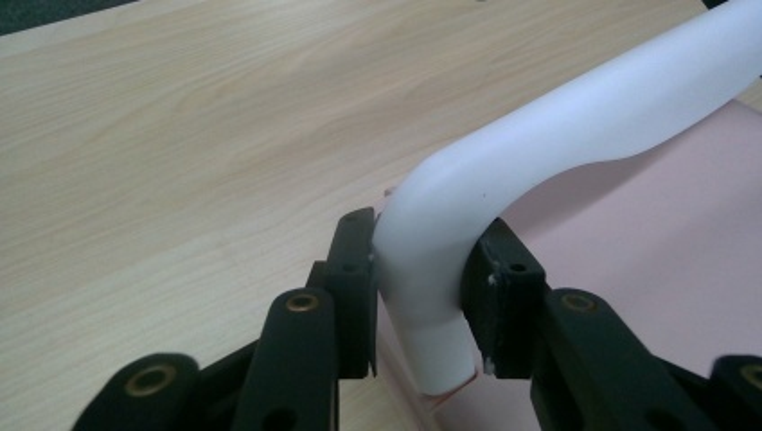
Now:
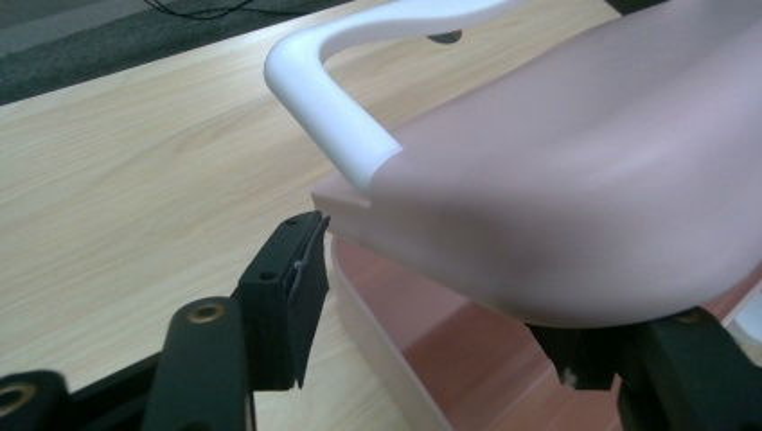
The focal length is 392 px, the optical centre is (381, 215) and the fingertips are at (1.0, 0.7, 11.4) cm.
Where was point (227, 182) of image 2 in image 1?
[229, 149]
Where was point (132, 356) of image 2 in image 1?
[132, 327]
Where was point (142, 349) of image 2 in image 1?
[143, 321]
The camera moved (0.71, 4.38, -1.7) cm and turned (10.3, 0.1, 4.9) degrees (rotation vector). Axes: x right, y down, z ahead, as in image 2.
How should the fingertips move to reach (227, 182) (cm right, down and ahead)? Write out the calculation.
In image 1: (229, 149)
Lens distortion: small
Corrected for the turn = (229, 149) rotated by (-10.3, -0.1, -4.9) degrees = (228, 233)
Disparity in y = 233 - 182 = 51 px
Pixels from centre = 233 - 215 = 18 px
Depth = (focal length × move down - pixels from centre × move ahead) / disparity = (392 × 4.38 - 18 × (-1.7)) / 51 = (1716.96 - (-30.6)) / 51 = 1747.56 / 51 = 34.3 cm
Right of the camera ≈ -13.6 cm
Down from the camera ≈ -3.0 cm
Offset = (right, down, depth) - fingertips = (-13.6, -3.0, 34.3) - (1.0, 0.7, 11.4) = (-14.6, -3.7, 22.9) cm
Between the fingers? no
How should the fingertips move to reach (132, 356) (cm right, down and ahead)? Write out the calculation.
In image 1: (132, 327)
Lens distortion: small
Corrected for the turn = (132, 327) rotated by (-10.3, -0.1, -4.9) degrees = (126, 432)
Disparity in y = 432 - 356 = 76 px
Pixels from centre = 432 - 215 = 217 px
Depth = (focal length × move down - pixels from centre × move ahead) / disparity = (392 × 4.38 - 217 × (-1.7)) / 76 = (1716.96 - (-368.9)) / 76 = 2085.86 / 76 = 27.4 cm
Right of the camera ≈ -17.6 cm
Down from the camera ≈ 10.0 cm
Offset = (right, down, depth) - fingertips = (-17.6, 10.0, 27.4) - (1.0, 0.7, 11.4) = (-18.6, 9.3, 16.0) cm
Between the fingers? no
